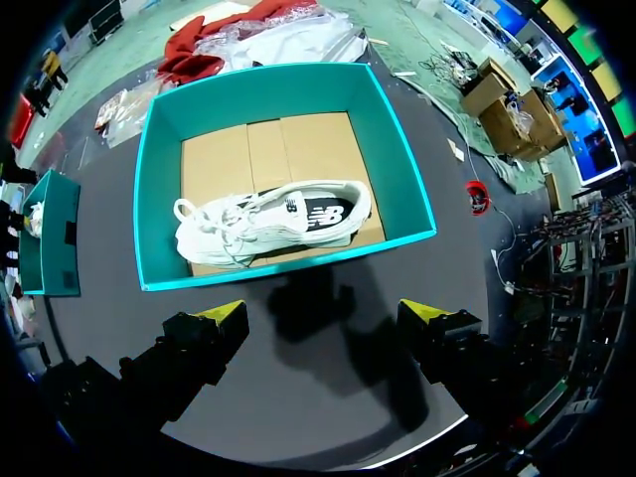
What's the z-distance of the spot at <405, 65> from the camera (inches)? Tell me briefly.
60.9 inches from the camera.
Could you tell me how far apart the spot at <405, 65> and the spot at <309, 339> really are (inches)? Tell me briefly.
Approximately 95.1 inches.
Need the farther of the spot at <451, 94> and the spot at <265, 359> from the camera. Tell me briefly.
Farther: the spot at <451, 94>
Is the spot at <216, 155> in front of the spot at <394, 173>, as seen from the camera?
nope
